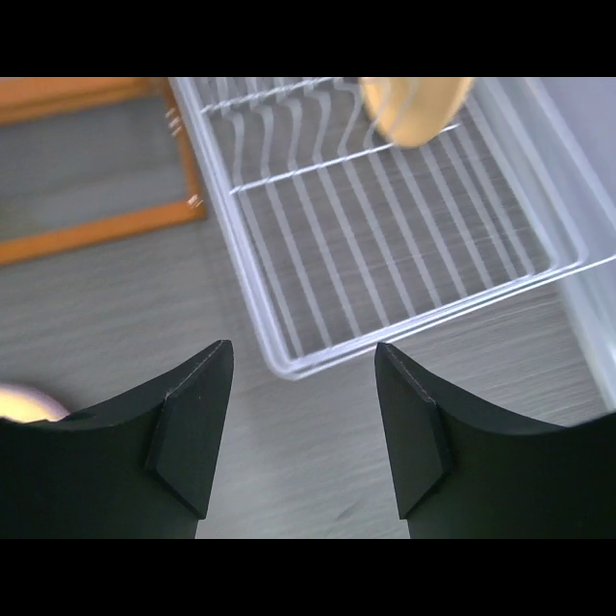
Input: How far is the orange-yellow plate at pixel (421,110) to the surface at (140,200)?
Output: 312 mm
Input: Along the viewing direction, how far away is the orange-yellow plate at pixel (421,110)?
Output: 379 mm
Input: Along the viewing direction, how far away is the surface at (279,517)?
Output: 344 mm
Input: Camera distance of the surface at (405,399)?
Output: 106 mm
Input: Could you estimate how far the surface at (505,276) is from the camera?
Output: 409 mm
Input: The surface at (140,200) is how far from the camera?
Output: 411 mm
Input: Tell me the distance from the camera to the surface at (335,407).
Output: 370 mm
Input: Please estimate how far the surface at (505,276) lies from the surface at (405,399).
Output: 361 mm
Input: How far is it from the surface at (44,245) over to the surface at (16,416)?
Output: 164 mm
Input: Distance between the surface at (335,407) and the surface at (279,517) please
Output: 112 mm
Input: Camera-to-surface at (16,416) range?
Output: 329 mm
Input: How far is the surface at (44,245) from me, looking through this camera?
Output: 373 mm
